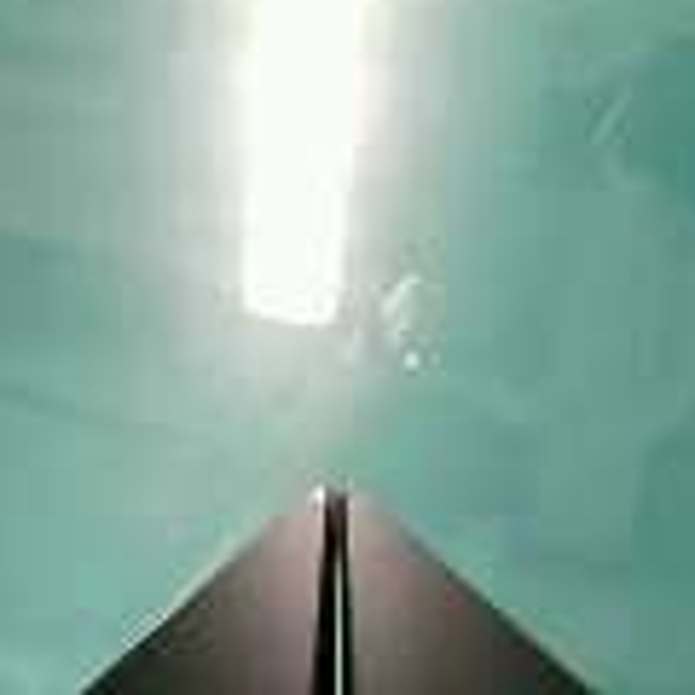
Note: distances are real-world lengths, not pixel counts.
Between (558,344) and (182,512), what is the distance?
0.098m

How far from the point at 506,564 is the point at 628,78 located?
4.21 inches

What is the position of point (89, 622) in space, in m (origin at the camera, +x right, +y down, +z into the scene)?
(-0.064, 0.068, 0.327)

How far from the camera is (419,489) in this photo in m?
0.287

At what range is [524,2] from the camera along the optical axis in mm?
243

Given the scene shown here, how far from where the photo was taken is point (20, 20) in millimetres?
272

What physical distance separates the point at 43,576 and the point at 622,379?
0.497 feet

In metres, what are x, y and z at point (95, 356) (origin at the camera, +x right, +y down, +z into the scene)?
(-0.057, 0.002, 0.298)

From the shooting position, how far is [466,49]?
249 mm

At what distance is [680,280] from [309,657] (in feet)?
0.474

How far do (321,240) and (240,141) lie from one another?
0.026 meters

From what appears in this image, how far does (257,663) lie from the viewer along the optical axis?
117mm

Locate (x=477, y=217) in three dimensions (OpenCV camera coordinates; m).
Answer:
(0.025, -0.026, 0.261)

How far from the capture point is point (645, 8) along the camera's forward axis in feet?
0.781

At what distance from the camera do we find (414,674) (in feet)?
0.377

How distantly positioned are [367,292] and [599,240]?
0.157ft

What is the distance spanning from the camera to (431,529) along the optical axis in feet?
0.951

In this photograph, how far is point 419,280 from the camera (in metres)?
0.269
